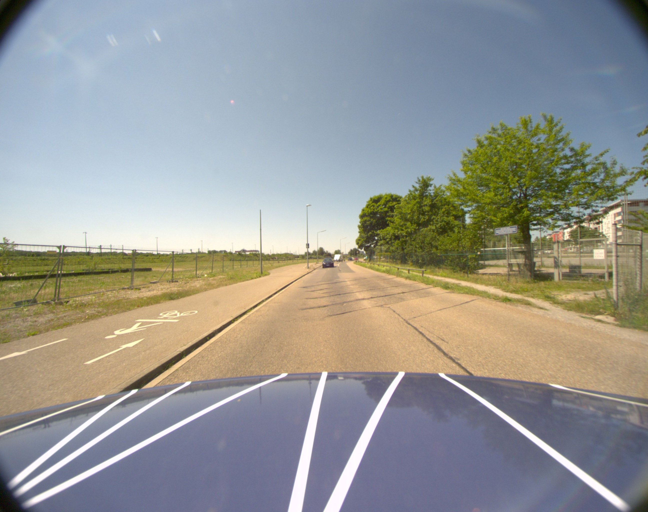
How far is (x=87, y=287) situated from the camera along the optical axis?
13558 millimetres

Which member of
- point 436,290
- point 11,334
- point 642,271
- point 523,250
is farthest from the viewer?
point 523,250

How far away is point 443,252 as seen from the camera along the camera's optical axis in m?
17.5

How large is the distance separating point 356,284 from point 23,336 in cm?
1207

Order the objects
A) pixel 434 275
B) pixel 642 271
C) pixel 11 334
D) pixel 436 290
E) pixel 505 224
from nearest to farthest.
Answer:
pixel 11 334
pixel 642 271
pixel 436 290
pixel 505 224
pixel 434 275

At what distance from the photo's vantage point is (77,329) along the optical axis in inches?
204

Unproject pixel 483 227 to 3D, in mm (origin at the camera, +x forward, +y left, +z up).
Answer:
(15056, -10465, 2069)

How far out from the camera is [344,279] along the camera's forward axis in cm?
1628

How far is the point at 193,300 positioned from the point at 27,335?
4.08 meters

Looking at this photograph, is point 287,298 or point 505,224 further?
point 505,224

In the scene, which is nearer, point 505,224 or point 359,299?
point 359,299

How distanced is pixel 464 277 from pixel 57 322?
17086mm

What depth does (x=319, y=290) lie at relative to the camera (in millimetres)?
11516

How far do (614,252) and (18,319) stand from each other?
15174 millimetres

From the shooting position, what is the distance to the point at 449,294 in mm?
9289

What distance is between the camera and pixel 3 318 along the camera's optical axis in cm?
649

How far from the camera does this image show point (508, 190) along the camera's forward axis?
45.2ft

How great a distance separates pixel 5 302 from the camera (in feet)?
30.1

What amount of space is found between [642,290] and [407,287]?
22.9 feet

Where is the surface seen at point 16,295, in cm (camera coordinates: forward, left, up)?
(1058, 1434, -171)

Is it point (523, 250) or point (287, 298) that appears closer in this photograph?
point (287, 298)

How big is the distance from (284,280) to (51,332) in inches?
462

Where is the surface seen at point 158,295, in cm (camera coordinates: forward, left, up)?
(987, 723, -162)
